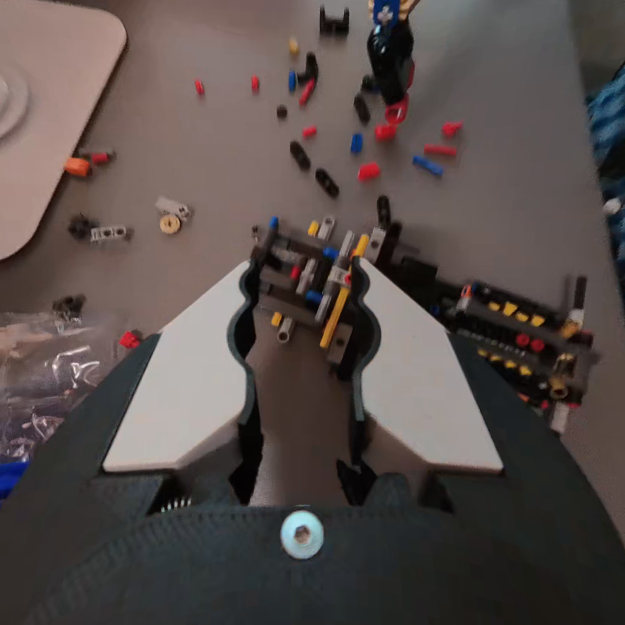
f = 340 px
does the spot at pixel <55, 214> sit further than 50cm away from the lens no
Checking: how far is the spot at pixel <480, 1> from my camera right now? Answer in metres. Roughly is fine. About 0.30m.
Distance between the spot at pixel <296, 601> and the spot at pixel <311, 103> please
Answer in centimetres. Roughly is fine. approx 29cm
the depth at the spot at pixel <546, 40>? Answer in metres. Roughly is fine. 0.29m.
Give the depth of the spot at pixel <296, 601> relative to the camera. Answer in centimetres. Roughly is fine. Depth: 4cm.
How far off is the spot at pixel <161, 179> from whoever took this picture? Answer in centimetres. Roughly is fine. Around 23cm.
